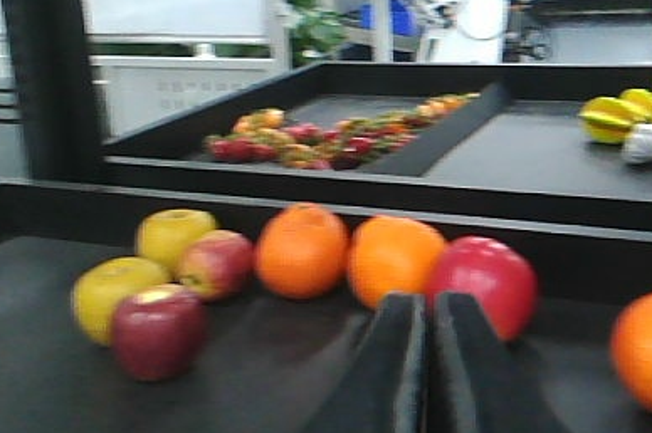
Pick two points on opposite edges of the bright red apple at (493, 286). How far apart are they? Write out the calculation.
Actual size ≈ 8.9 cm
Opposite edges: (438, 260), (535, 307)
Apparent size = √((535 - 438)² + (307 - 260)²) = 108 px
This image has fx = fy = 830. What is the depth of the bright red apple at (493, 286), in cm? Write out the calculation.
Distance from the camera = focal length × actual size / apparent size = 830 × 8.9 / 108 = 68.4 cm
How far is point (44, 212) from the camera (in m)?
1.00
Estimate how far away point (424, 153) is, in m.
1.19
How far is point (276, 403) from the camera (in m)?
0.65
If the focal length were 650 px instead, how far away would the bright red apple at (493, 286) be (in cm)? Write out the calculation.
Distance from the camera = focal length × actual size / apparent size = 650 × 8.9 / 108 = 53.6 cm
